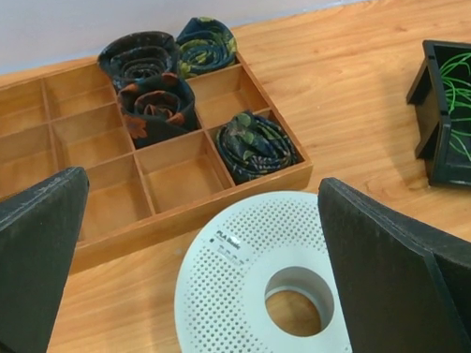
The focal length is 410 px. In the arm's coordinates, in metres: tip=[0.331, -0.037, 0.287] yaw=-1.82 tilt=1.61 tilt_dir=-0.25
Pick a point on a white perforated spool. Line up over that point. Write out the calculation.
White perforated spool: at (258, 244)
Where the gripper would land: (224, 341)
Error right in the image ≈ 0.031 m
Error up in the image ≈ 0.077 m
Image right, in the arm's axes = (cos(yaw), sin(yaw)) = (cos(-1.82), sin(-1.82)) = (-0.247, -0.969)
Image up, in the arm's axes = (-sin(yaw), cos(yaw)) = (0.969, -0.247)
Move = error right × image right + error up × image up = 0.031 × (-0.247, -0.969) + 0.077 × (0.969, -0.247) = (0.067, -0.049) m
Target = tip + move = (0.331, -0.037) + (0.067, -0.049) = (0.398, -0.086) m
Length of the move = √(0.067² + (-0.049)²) = 0.083 m
Already lined up (within 0.02 m)? 0.083 ≥ 0.02, so no
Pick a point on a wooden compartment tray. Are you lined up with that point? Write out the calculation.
Wooden compartment tray: at (49, 127)
Where the gripper would land: (224, 341)
Error right in the image ≈ -0.203 m
Error up in the image ≈ 0.234 m
Image right, in the arm's axes = (cos(yaw), sin(yaw)) = (cos(-1.82), sin(-1.82)) = (-0.247, -0.969)
Image up, in the arm's axes = (-sin(yaw), cos(yaw)) = (0.969, -0.247)
Move = error right × image right + error up × image up = -0.203 × (-0.247, -0.969) + 0.234 × (0.969, -0.247) = (0.277, 0.139) m
Target = tip + move = (0.331, -0.037) + (0.277, 0.139) = (0.608, 0.102) m
Length of the move = √(0.277² + 0.139²) = 0.310 m
Lined up (within 0.02 m)? 0.310 ≥ 0.02, so no
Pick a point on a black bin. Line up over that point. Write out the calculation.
Black bin: at (440, 90)
Where the gripper would land: (224, 341)
Error right in the image ≈ 0.241 m
Error up in the image ≈ 0.247 m
Image right, in the arm's axes = (cos(yaw), sin(yaw)) = (cos(-1.82), sin(-1.82)) = (-0.247, -0.969)
Image up, in the arm's axes = (-sin(yaw), cos(yaw)) = (0.969, -0.247)
Move = error right × image right + error up × image up = 0.241 × (-0.247, -0.969) + 0.247 × (0.969, -0.247) = (0.180, -0.295) m
Target = tip + move = (0.331, -0.037) + (0.180, -0.295) = (0.511, -0.332) m
Length of the move = √(0.180² + (-0.295)²) = 0.346 m
Already lined up (within 0.02 m)? 0.346 ≥ 0.02, so no
